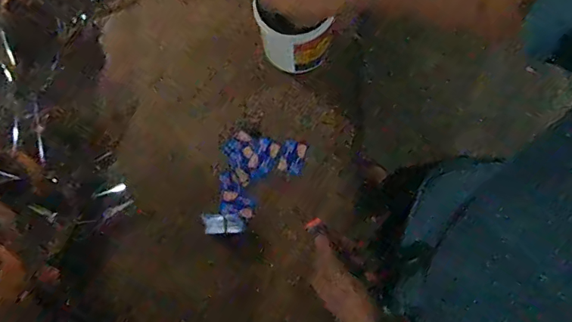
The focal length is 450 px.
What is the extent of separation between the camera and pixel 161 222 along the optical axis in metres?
0.635

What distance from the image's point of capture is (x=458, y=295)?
1.654 feet

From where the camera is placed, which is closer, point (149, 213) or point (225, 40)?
point (149, 213)

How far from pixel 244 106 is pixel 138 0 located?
252mm

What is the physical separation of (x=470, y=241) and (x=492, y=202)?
5.3 centimetres

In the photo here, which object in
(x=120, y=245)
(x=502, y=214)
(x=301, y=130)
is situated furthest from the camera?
(x=301, y=130)

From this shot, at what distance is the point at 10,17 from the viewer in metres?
0.646

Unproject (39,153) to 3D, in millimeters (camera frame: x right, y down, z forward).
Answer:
(-345, -11, 629)

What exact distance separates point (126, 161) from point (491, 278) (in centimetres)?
51.6

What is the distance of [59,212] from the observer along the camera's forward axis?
609 mm

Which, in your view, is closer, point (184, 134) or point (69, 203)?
point (69, 203)

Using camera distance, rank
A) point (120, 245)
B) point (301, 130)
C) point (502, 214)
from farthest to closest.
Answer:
point (301, 130)
point (120, 245)
point (502, 214)

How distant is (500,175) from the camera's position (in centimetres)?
52.3

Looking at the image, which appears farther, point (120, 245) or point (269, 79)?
point (269, 79)

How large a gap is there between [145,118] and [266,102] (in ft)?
0.622

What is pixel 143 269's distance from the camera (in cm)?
59.8

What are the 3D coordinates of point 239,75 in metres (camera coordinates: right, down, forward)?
(-0.076, -0.140, 0.723)

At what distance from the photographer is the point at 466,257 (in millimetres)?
522

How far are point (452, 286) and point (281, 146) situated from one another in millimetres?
314

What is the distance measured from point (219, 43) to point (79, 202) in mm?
323

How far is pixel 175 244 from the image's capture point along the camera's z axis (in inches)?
24.62

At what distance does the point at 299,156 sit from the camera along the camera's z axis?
2.246 feet

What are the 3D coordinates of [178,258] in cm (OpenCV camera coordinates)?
(-14.9, 13.5, 61.8)
